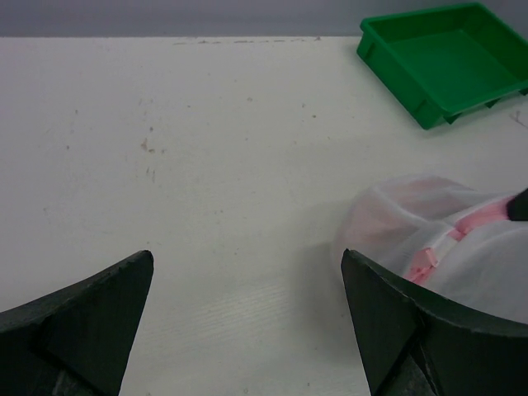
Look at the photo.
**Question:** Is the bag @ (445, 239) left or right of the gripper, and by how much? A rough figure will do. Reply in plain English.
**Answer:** The side-to-side move that centers the gripper on the bag @ (445, 239) is 5 inches to the right.

